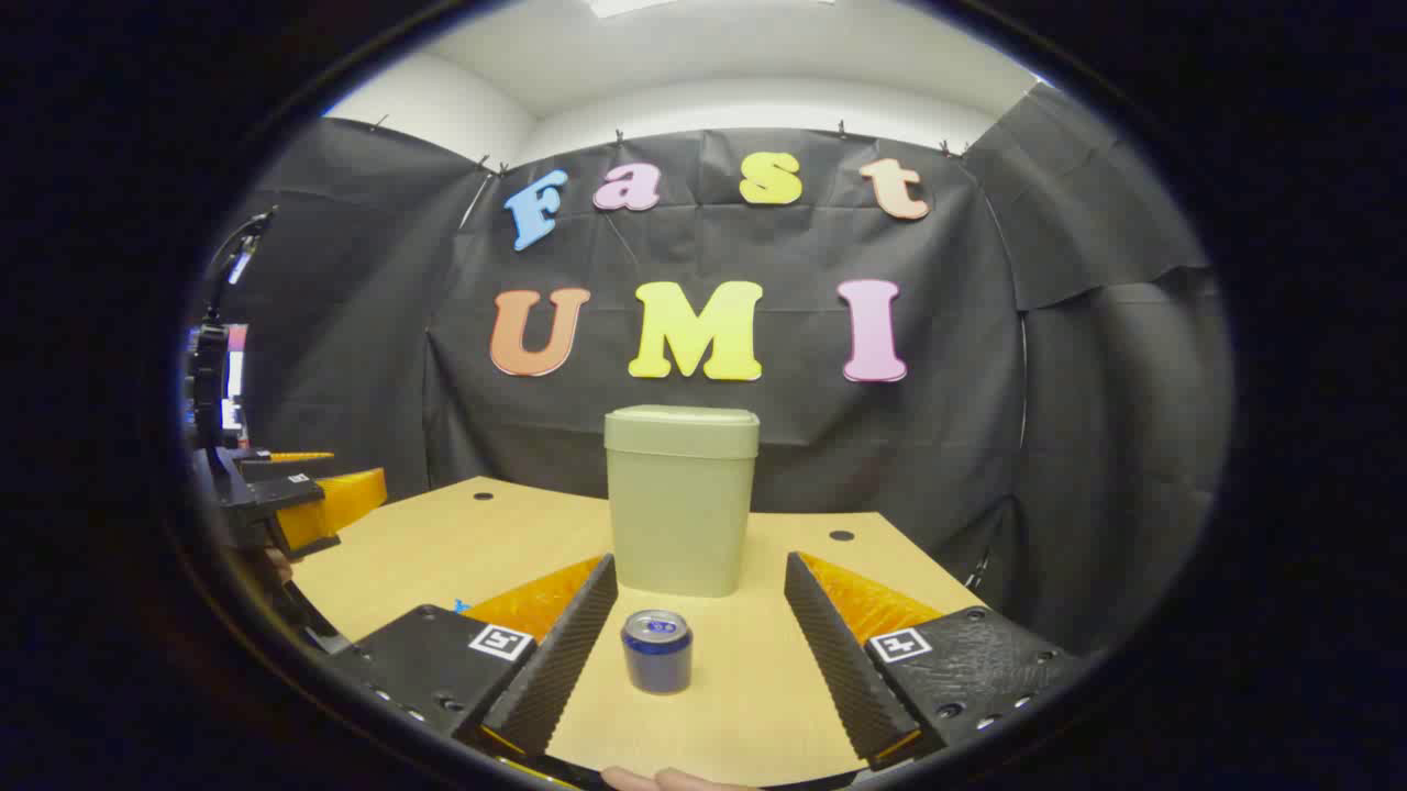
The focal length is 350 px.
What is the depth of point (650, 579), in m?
0.45
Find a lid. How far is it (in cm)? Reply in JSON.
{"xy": [682, 416], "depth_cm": 42.9}
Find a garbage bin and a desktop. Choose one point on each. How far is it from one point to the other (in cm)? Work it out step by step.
Garbage bin: at (682, 500), depth ≈ 43.4 cm
Desktop: at (462, 549), depth ≈ 47.5 cm
Offset in the image plane ≈ 45.0 cm
Depth offset = 47.5 - 43.4 = 4.1 cm
Straight-line distance = √(offset in the image plane² + depth offset²) = √(45.0² + 4.1²) = 45.2 cm
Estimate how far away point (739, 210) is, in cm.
89.2
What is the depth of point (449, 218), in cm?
80.1
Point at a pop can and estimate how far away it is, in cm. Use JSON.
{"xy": [657, 650], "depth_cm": 21.5}
